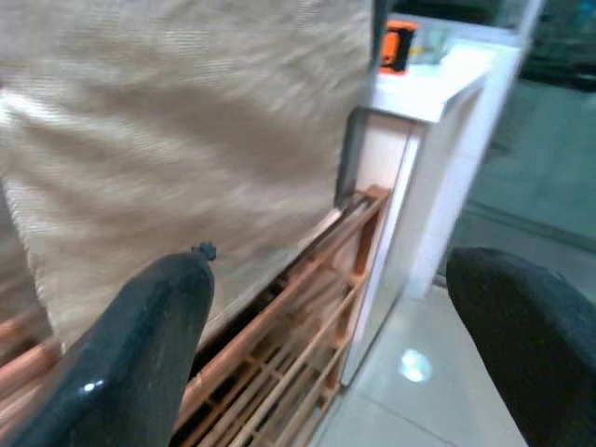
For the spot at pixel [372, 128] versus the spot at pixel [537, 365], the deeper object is the spot at pixel [372, 128].
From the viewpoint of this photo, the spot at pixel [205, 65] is 8.6 in away.
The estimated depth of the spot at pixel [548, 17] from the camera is 39.9 in.
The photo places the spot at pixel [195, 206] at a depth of 10.1 in.
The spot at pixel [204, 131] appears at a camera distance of 9.3 in.
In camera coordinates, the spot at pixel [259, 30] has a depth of 9.6 in.
